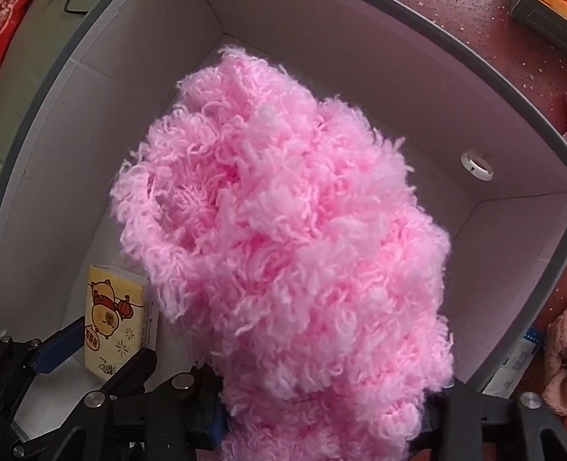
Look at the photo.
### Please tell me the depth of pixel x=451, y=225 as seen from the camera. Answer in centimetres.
15.7 centimetres

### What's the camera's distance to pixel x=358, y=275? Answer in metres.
0.061 metres

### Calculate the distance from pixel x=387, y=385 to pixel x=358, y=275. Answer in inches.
1.0 inches

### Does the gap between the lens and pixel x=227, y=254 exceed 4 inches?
No

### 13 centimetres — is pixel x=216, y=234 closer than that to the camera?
Yes

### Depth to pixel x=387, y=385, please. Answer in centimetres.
6.0 centimetres

